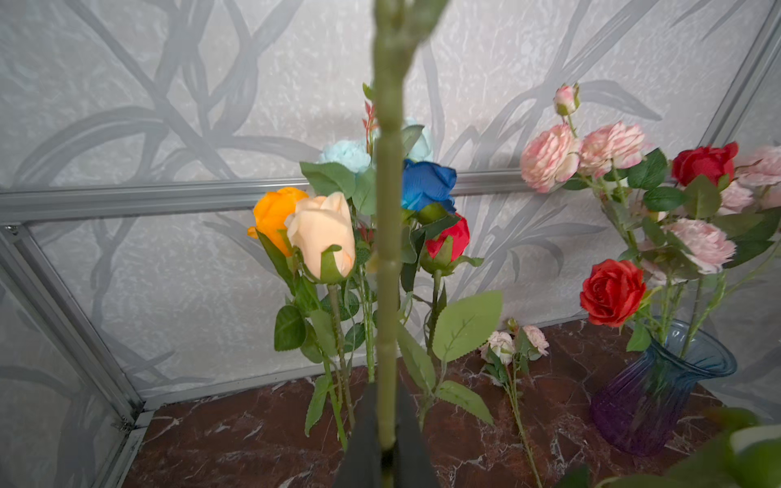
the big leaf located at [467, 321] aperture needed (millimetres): 59
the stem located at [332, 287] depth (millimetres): 195
